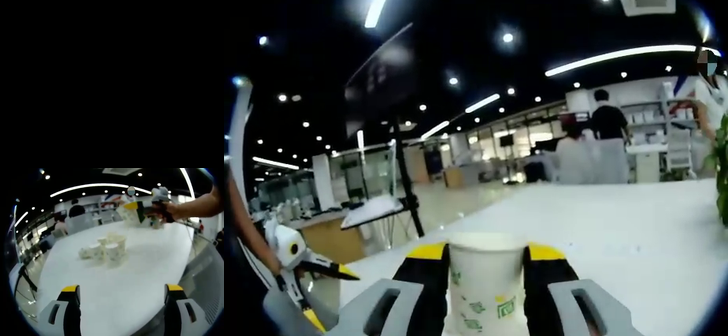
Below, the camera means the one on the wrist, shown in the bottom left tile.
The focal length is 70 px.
[request] what depth is the table near (x=115, y=304) at
(in millimetres)
[reply] 165 millimeters
[request] is pixel (x=148, y=272) behind pixel (x=93, y=257) depth-wise
Yes or no?
[reply] no
[request] Pixel (x=93, y=228) and pixel (x=152, y=313): which one is nearer to the camera?
[reply] pixel (x=152, y=313)
[request] Please report the distance between the lens and pixel (x=159, y=200). (in millimetres)
[reply] 193 millimeters
[request] how much further is pixel (x=147, y=250) than pixel (x=147, y=267) from the cam
(in millimetres)
[reply] 101 millimeters
[request] how far away is the table near (x=115, y=304) from pixel (x=152, y=313)
(in millimetres)
[reply] 101 millimeters
